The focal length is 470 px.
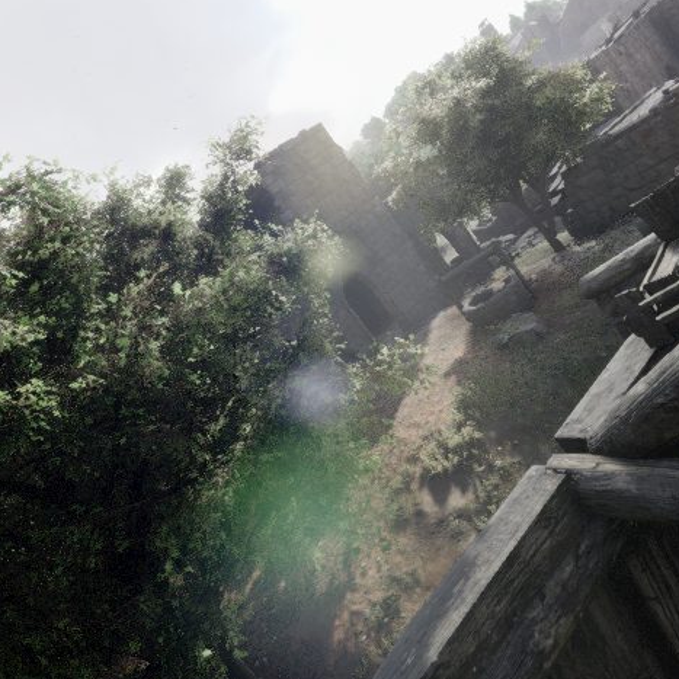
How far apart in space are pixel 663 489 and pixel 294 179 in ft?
60.7

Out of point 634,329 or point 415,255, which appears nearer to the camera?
point 634,329

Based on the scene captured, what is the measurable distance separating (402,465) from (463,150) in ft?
31.0

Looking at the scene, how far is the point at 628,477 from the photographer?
323cm

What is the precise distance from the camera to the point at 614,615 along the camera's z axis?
12.6 feet

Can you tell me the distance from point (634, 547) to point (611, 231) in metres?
13.6

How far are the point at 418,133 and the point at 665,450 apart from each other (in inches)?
552

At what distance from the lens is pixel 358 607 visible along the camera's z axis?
7.56 m

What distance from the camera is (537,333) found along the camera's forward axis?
37.2ft

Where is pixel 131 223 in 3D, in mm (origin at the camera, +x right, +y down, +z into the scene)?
(-3650, -2058, 7942)

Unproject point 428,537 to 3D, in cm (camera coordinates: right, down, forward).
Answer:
(147, 327, 799)

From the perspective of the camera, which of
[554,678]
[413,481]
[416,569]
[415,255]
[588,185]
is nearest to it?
[554,678]

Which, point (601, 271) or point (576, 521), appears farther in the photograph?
point (601, 271)

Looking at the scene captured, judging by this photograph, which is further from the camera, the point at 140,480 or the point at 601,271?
the point at 601,271

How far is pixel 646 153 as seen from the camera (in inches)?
543

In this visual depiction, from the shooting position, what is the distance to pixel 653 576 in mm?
3867

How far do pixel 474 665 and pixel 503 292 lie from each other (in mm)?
11725

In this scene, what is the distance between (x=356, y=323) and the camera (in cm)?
1937

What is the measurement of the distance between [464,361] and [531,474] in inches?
333

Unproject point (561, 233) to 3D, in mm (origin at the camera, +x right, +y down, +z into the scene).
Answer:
(10581, -5132, 22325)

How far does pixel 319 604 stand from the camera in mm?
7962

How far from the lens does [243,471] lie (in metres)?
4.13

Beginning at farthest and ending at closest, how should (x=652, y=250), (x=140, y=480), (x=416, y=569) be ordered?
1. (x=416, y=569)
2. (x=652, y=250)
3. (x=140, y=480)
